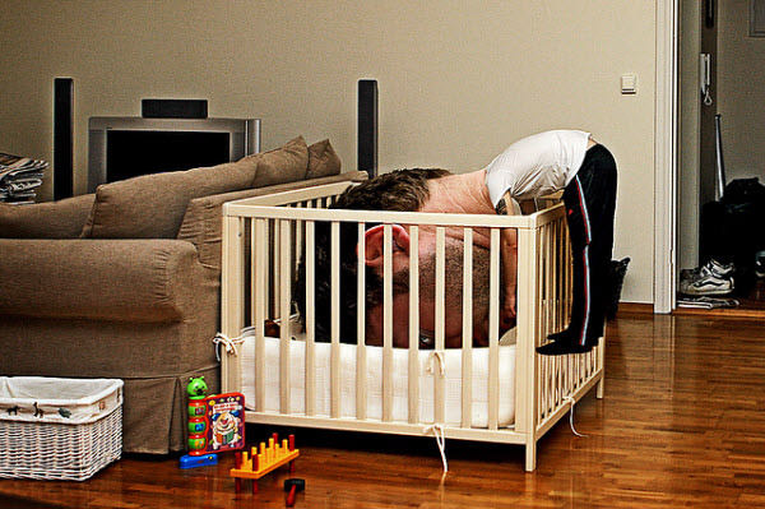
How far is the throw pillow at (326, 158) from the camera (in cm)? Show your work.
Opposite edges: (324, 139), (324, 177)
Actual size parallel to the image plane ≈ 14.8 cm
Size in the image = 177 - 139 = 38 px
Focal length ≈ 1140 px
Depth = focal length * actual size / size in the image = 1140 * 14.8 / 38 = 444.0 cm
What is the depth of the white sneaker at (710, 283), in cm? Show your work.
Opposite edges: (681, 284), (734, 285)
Actual size parallel to the image plane ≈ 27.8 cm
Size in the image = sqrt((734 - 681)^2 + (285 - 284)^2) = 53 px
Depth = focal length * actual size / size in the image = 1140 * 27.8 / 53 = 598.0 cm
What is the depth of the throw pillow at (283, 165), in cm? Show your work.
Opposite edges: (250, 158), (308, 148)
Actual size parallel to the image plane ≈ 20.5 cm
Size in the image = sqrt((308 - 250)^2 + (158 - 148)^2) = 59 px
Depth = focal length * actual size / size in the image = 1140 * 20.5 / 59 = 396.1 cm
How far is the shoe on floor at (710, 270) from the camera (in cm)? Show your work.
Opposite edges: (679, 272), (735, 268)
Actual size parallel to the image plane ≈ 30.0 cm
Size in the image = sqrt((735 - 679)^2 + (272 - 268)^2) = 56 px
Depth = focal length * actual size / size in the image = 1140 * 30.0 / 56 = 610.7 cm
